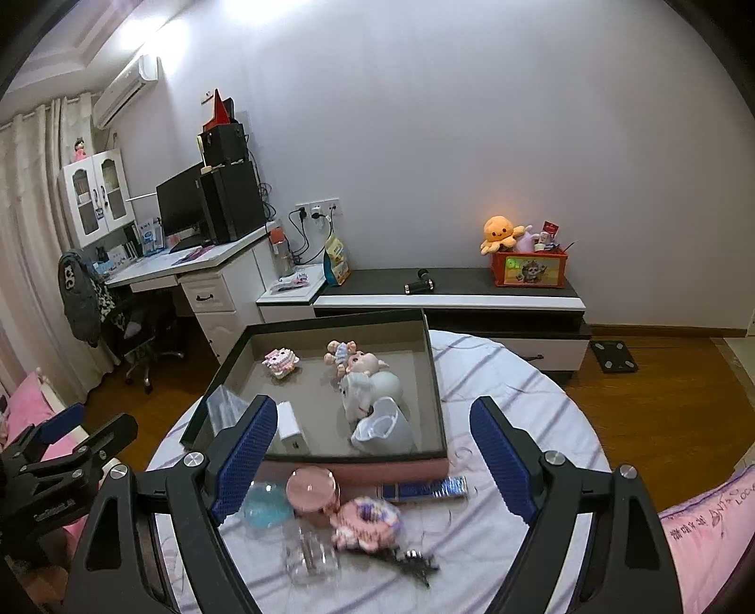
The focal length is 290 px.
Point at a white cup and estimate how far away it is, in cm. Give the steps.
Position in the image: (381, 428)
Endpoints: (355, 429), (410, 423)
Apparent size = sqrt((410 - 355)**2 + (429 - 423)**2) = 55 px
Actual size ~ 5.3 cm
Depth = focal length * actual size / apparent size = 290 * 5.3 / 55 = 27.9 cm
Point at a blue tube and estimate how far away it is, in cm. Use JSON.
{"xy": [425, 488], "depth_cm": 23.2}
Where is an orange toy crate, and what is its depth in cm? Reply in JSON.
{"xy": [528, 267], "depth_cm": 108.3}
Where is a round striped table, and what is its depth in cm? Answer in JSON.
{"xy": [496, 533], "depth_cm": 18.6}
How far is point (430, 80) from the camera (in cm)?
91.6
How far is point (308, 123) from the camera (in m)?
1.14
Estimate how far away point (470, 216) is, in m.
1.23
